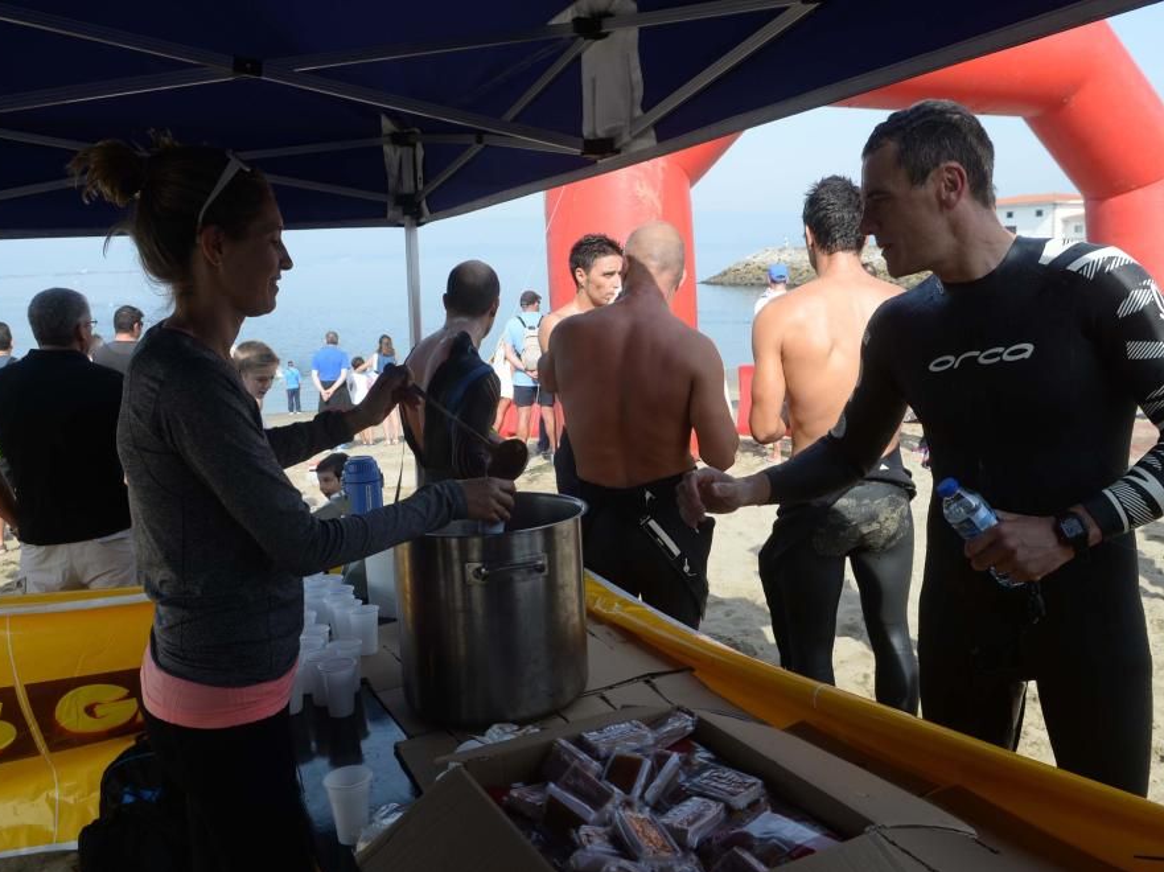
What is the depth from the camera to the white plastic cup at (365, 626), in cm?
201.9
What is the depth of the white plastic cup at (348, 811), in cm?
127.3
